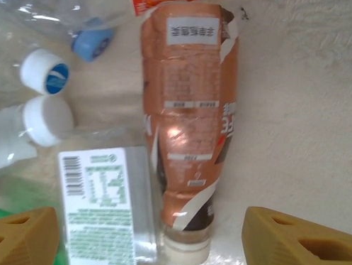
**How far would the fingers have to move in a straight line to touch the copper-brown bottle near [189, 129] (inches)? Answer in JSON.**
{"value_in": 2.8}

